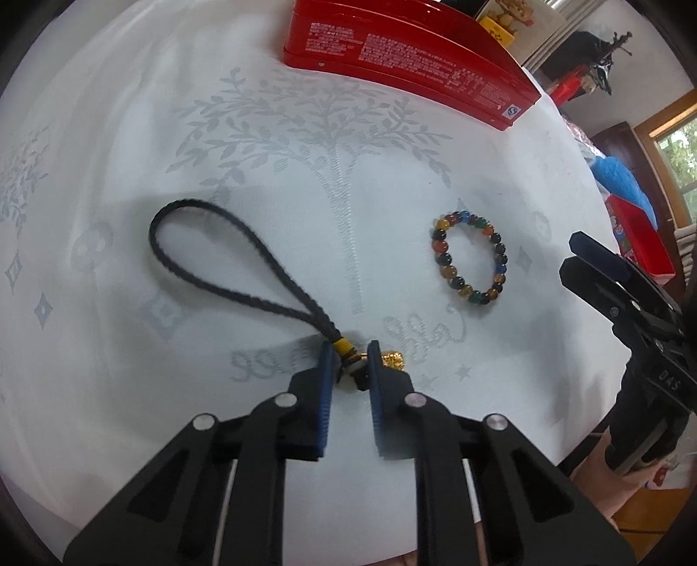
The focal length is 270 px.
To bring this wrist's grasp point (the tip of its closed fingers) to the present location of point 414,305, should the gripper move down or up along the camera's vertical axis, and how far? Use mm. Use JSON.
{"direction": "up", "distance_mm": 24}

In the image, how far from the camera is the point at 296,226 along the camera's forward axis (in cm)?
13.4

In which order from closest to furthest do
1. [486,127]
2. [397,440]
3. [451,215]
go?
[397,440]
[451,215]
[486,127]

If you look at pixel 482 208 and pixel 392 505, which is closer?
pixel 392 505

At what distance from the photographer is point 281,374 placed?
11.6 centimetres

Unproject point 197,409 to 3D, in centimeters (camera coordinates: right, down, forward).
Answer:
(-7.1, 5.7, 10.1)

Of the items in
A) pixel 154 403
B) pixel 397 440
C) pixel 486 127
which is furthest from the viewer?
pixel 486 127

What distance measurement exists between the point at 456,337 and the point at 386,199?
91mm

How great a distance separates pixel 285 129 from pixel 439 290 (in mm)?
138

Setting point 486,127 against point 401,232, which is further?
point 486,127

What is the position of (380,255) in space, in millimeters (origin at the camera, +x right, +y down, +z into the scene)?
(17, -17, 144)

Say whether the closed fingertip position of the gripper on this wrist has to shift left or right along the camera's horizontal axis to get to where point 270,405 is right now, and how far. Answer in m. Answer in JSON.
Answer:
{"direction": "left", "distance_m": 0.024}

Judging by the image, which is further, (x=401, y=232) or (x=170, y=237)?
(x=401, y=232)

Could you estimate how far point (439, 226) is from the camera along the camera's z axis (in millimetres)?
157

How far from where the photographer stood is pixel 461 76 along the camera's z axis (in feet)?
0.547

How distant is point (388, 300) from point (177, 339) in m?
0.109

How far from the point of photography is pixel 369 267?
0.461 ft

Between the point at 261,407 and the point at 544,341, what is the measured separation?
0.206 m

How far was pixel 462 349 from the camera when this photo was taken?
146mm

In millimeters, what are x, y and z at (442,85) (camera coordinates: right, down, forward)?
(84, -182, 181)

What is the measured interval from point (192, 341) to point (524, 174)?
30.7 centimetres

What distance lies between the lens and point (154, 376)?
9.8 centimetres

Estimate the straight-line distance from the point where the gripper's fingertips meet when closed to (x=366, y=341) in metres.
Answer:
0.011

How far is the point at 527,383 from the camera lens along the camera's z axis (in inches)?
6.12

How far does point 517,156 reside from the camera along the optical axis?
8.70 inches

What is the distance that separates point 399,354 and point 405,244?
6.2 cm

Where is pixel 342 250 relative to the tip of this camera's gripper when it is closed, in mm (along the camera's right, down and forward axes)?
(-4, -53, 8)
